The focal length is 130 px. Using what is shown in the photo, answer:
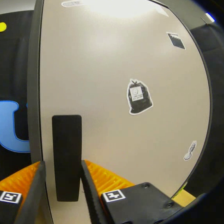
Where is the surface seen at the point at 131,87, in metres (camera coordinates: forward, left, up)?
(0.180, -0.029, 0.038)

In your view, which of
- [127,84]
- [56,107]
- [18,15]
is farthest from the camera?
[18,15]

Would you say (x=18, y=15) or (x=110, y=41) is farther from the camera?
(x=18, y=15)

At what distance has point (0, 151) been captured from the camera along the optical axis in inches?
16.85

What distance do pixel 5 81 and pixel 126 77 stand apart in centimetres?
58.4

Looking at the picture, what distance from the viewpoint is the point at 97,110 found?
16.1 centimetres

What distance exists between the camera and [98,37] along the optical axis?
161 millimetres

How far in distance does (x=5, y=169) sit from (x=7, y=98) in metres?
0.446

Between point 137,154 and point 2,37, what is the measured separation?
2.732 feet

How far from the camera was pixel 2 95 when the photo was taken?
0.434 metres

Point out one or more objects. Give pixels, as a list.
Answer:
- dark vertical handle (66, 149)

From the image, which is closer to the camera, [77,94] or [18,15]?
[77,94]

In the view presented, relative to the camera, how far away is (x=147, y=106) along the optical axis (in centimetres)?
19.2

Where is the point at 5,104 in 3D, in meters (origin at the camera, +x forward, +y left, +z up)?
(0.434, 0.473, 0.040)

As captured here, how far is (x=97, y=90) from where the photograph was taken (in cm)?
16.0

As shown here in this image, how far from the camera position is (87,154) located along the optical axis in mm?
158

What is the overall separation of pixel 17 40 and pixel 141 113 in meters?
0.718

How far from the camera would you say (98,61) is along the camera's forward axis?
16.0cm
